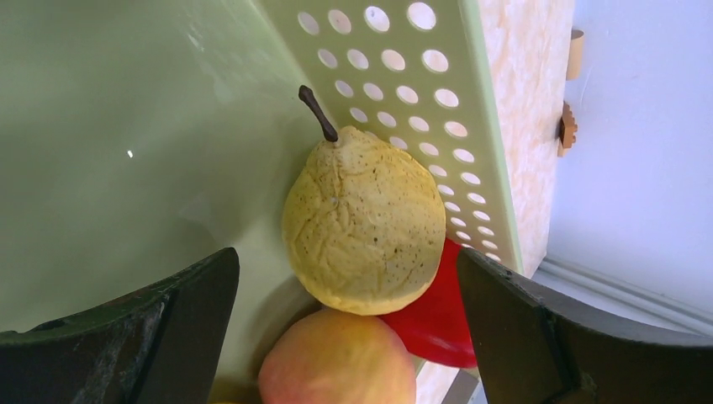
<question>Given the yellow pear and the peach-orange fruit located at (x=336, y=371), which one is farther from the end-effector's fingertips? Return JSON.</question>
<answer>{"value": "peach-orange fruit"}</answer>
<question>For the green basket located at (x=403, y=93) to reach the location of the red fruit located at (x=438, y=316), what distances along the camera's left/right, up/down and forward/back are needed? Report lengths in centimeters. Positive means right and down and forward. Return JSON.</question>
<answer>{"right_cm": 2.4, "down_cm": 9.9, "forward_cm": 4.7}</answer>
